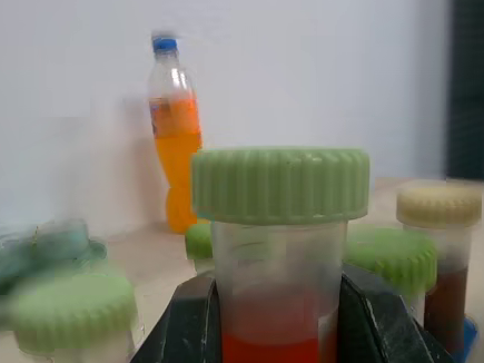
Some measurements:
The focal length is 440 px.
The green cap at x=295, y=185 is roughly 0.012 m across.
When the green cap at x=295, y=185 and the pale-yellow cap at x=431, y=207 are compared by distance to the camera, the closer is the green cap.
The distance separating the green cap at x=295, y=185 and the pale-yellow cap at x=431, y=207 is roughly 0.129 m.
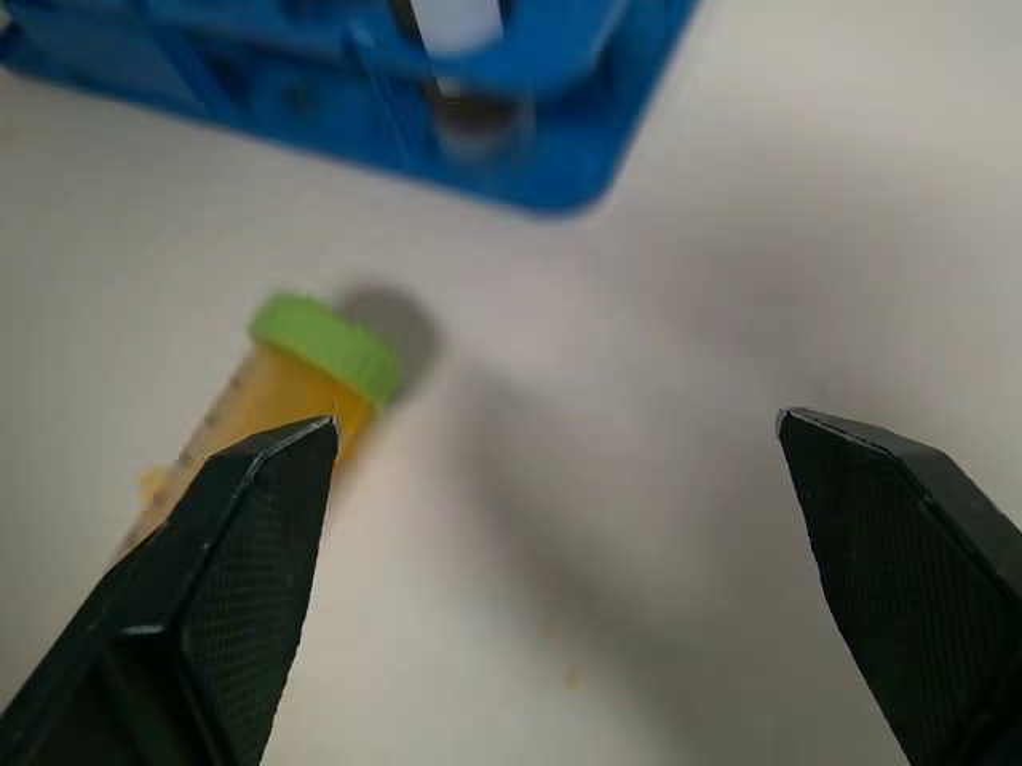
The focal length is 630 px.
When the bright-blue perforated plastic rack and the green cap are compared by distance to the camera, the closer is the green cap.
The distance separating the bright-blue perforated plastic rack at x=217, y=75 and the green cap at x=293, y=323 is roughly 0.112 m.
